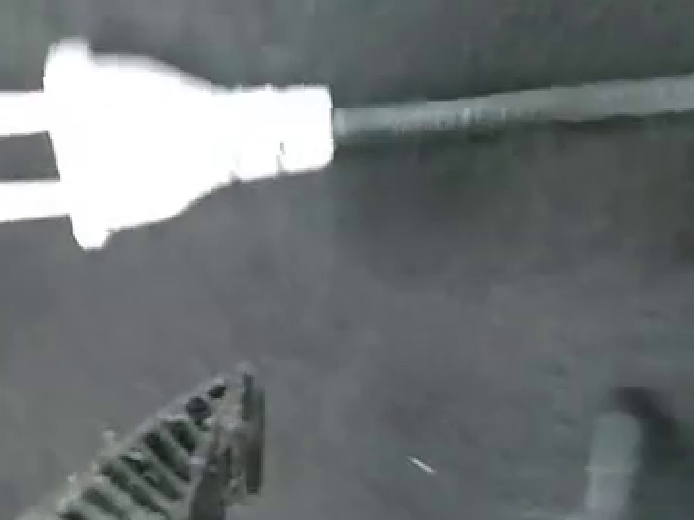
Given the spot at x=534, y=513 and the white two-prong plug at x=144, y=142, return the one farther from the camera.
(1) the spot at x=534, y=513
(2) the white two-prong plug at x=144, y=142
1
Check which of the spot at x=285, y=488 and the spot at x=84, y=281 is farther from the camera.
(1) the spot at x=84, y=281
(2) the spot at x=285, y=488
2
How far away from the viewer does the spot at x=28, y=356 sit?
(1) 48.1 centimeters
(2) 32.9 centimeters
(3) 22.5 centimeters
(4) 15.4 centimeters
4
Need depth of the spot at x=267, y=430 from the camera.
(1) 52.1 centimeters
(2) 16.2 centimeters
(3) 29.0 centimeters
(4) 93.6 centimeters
2
